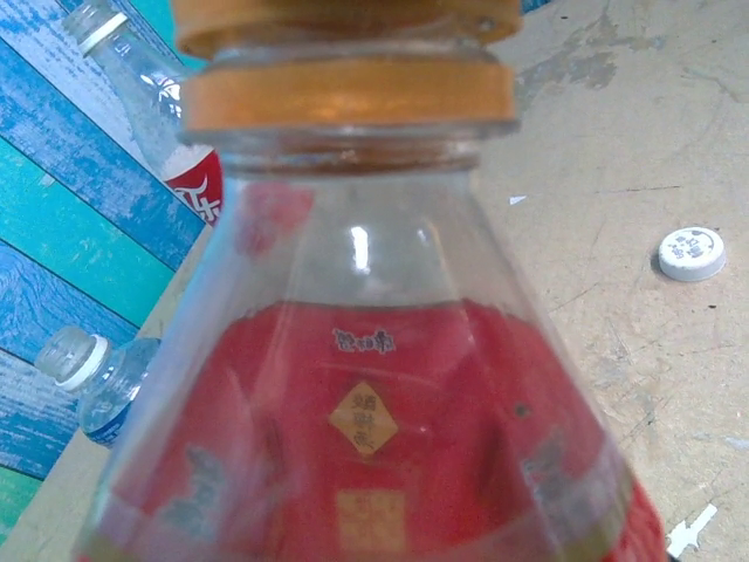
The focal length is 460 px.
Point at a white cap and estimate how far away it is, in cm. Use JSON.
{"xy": [693, 252], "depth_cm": 24.0}
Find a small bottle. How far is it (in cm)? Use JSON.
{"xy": [102, 375], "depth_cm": 23.7}
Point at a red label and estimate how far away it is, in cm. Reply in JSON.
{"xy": [199, 187], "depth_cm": 27.2}
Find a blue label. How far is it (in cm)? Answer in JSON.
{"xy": [105, 436], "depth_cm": 23.5}
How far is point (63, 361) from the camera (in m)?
0.230
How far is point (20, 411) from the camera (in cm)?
47.2
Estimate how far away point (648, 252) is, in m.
0.268
